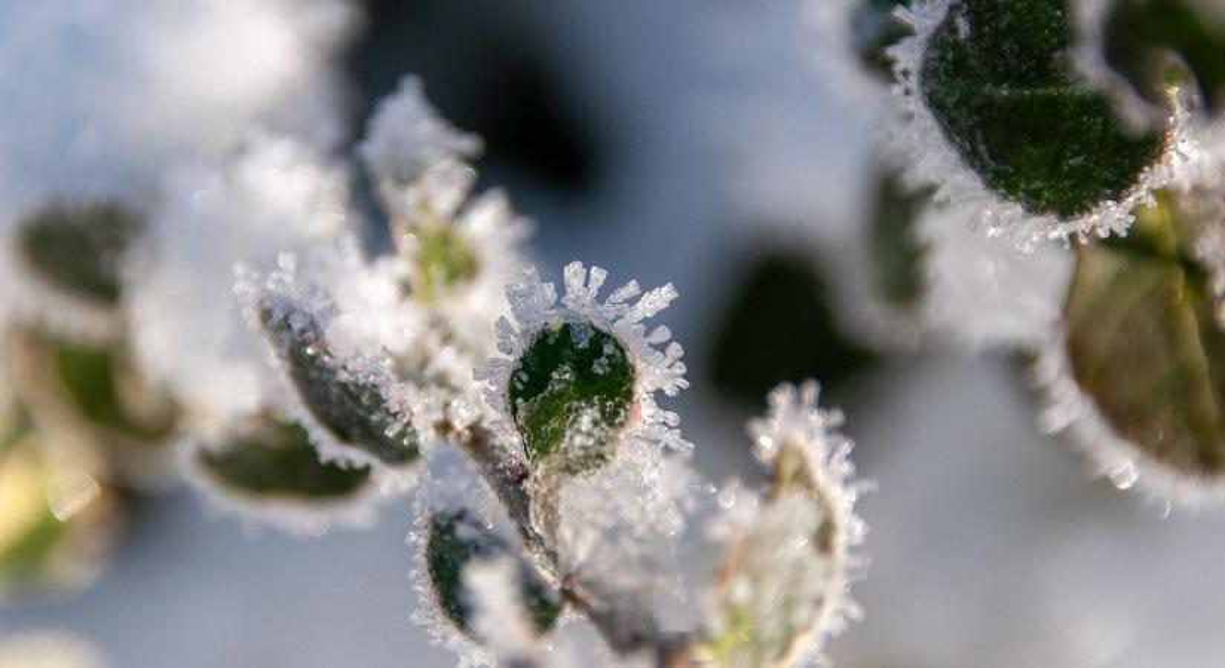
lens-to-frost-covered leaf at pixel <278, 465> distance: 204 mm
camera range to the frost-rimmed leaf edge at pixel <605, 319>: 160 mm
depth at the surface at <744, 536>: 175 mm
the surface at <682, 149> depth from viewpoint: 293 mm
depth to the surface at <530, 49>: 290 mm
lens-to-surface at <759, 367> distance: 285 mm
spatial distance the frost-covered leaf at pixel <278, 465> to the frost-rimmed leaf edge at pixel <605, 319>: 55 mm
